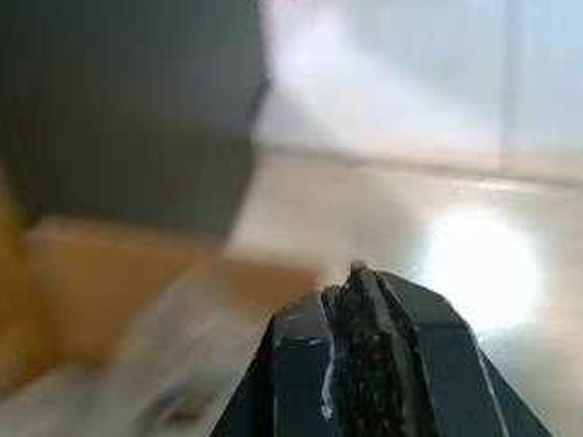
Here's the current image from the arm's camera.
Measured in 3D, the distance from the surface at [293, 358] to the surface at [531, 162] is 98.2 cm.
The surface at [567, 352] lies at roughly 83.6 cm from the camera.
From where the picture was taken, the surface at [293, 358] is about 7.7 cm away.
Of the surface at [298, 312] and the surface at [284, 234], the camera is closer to the surface at [298, 312].
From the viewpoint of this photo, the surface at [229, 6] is 84.2 cm away.
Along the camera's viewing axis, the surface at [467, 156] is 101.1 cm out.
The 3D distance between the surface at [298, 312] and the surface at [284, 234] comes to 85.5 cm.
